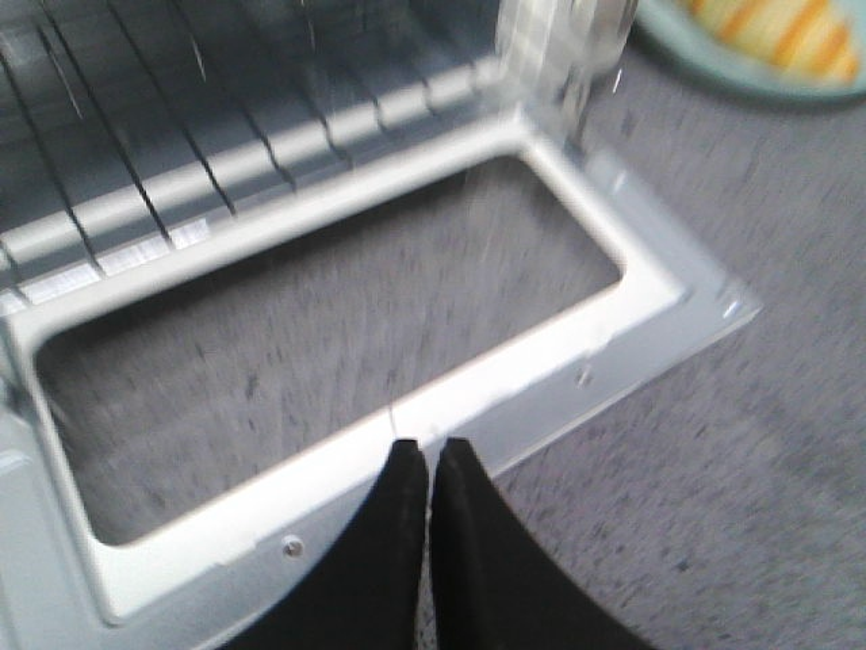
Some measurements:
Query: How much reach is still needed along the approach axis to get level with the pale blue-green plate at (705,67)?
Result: Approx. 33.8 cm.
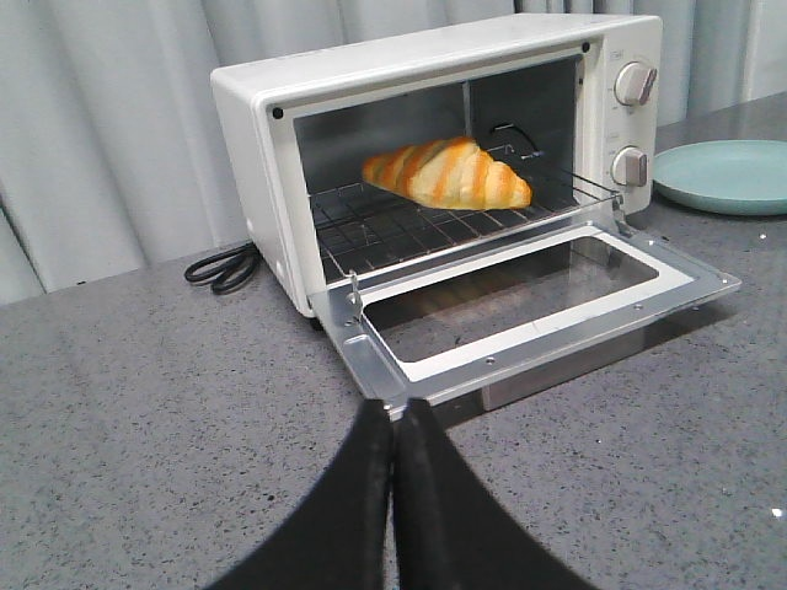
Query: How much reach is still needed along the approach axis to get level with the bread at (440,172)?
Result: Approx. 40.1 cm.
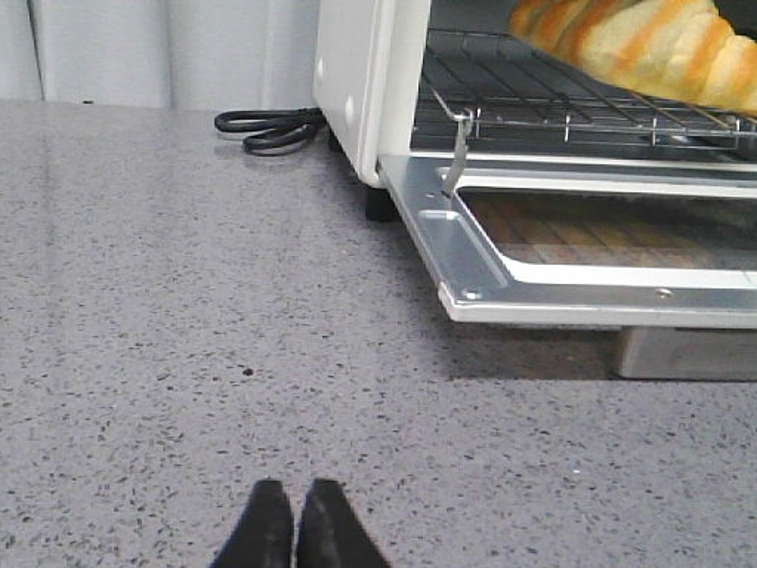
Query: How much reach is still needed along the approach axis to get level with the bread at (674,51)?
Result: Approx. 29.6 cm.
